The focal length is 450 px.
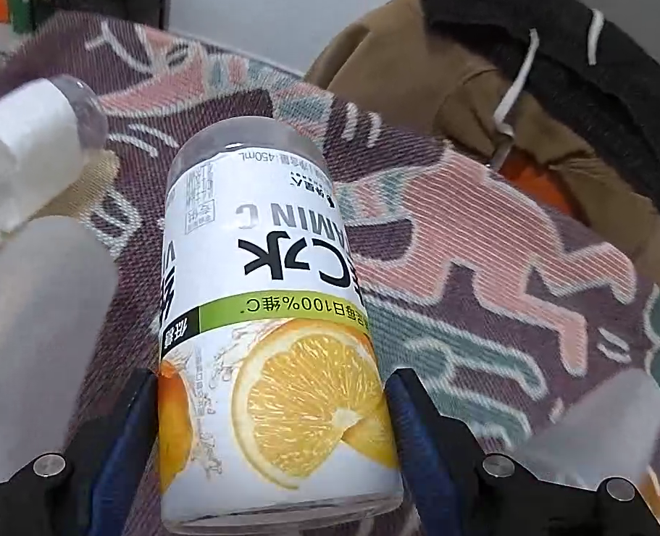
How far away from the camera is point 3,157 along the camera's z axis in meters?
0.17

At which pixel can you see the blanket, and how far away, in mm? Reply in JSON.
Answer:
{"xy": [516, 272], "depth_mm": 306}

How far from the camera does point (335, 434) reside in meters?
0.09

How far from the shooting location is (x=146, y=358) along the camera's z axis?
0.20 m

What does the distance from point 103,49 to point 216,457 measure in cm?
34.3

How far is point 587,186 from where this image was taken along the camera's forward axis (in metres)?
0.45

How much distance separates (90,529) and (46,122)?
21.0cm

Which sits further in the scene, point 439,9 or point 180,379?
point 439,9

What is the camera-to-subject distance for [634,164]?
408 mm

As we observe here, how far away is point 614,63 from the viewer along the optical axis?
40.3 cm

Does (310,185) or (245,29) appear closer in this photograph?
(310,185)

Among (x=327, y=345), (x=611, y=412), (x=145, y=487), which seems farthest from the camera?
(x=611, y=412)

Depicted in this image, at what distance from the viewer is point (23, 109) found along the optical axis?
0.19 m

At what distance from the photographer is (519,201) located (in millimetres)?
301

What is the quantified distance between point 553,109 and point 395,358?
0.38 metres

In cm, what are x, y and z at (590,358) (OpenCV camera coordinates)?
(19.5, 6.6, 28.5)

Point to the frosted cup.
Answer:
(2, 345)

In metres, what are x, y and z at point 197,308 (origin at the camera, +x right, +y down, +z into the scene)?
(-0.032, 0.010, 0.104)

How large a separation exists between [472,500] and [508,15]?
506mm

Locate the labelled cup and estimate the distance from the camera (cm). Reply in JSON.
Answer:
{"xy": [275, 345], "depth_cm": 9.7}
